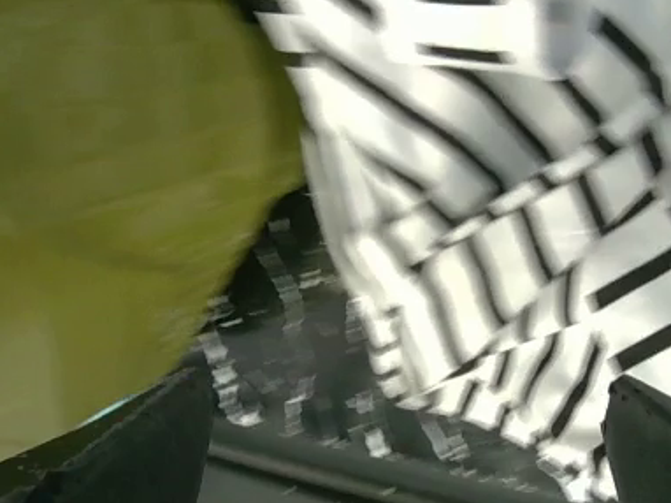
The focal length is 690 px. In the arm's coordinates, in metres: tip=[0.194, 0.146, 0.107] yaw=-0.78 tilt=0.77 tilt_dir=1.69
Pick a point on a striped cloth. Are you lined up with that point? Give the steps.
Striped cloth: pixel (592, 164)
Where the gripper would land if lowered straight down: (537, 298)
Error right in the image ~ 0.012 m
Error up in the image ~ 0.040 m
Image right, in the arm's axes = (cos(yaw), sin(yaw)) = (cos(-0.78), sin(-0.78)) = (0.711, -0.703)
Image up, in the arm's axes = (-sin(yaw), cos(yaw)) = (0.703, 0.711)
Move = error right * image right + error up * image up = 0.012 * (0.711, -0.703) + 0.040 * (0.703, 0.711) = (0.037, 0.020) m
New position = tip + move = (0.194, 0.146) + (0.037, 0.020) = (0.231, 0.166) m
Length of the move = sqrt(0.037**2 + 0.020**2) = 0.042 m
Lined up (within 0.02 m)? 0.042 >= 0.02, so no
